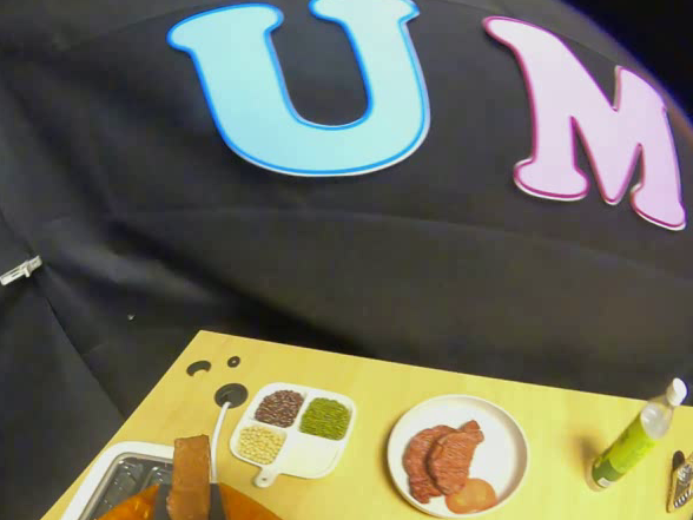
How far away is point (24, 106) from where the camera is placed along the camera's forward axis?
19.95 inches

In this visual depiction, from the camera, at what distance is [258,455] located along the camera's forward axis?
0.431 meters

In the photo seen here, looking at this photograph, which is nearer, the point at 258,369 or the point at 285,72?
the point at 285,72

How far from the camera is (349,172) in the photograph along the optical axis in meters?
0.516

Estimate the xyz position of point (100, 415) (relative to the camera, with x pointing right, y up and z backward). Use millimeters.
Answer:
(-594, -438, -739)

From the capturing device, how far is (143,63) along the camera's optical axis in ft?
1.512

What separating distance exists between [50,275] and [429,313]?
0.777m

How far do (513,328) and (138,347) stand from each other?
0.808m

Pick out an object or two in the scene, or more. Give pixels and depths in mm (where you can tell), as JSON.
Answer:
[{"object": "white plate", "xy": [508, 445], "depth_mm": 453}, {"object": "white cord", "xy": [217, 428]}, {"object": "white divided tray", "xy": [297, 455], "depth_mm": 436}, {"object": "white cap", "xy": [677, 390]}]

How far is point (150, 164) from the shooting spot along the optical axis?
22.14 inches

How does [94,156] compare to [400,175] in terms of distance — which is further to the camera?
[94,156]

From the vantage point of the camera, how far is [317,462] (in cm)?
42.8

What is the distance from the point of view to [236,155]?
53.3 cm

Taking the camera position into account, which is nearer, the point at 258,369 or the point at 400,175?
the point at 400,175

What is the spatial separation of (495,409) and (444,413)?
0.079 m

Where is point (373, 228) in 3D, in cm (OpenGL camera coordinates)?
(4.0, 5.2, -55.8)

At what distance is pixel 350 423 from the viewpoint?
0.491m

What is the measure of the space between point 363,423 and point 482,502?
22.1 centimetres
